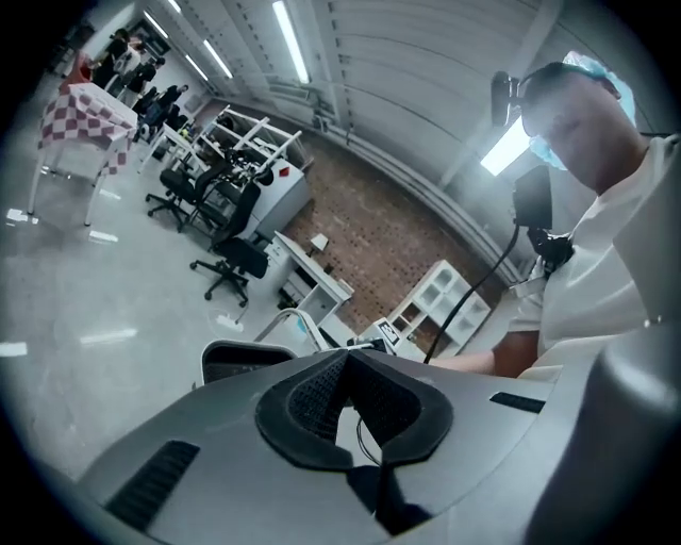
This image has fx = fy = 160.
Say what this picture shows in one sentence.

A tilted fisheye view from a gripper camera shows a large room with a person in a white shirt at the right and furniture along a wall behind.

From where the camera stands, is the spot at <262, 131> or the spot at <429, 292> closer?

spot at <429, 292>

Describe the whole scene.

The camera looks over a grey gripper with black pads into a big room with a shiny pale floor and long ceiling lights. Black office chairs, desks and white shelves stand near a brick wall, and a group of people is gathered far off at the upper left. A person wearing a light blue hair cover and head-mounted gear is close by on the right.

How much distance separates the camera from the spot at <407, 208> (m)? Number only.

2.27

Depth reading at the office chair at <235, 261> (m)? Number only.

1.20

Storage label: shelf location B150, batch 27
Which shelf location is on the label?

Shelf location B150

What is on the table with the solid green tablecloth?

The tablecloth in view is checked in red and white, not solid green.

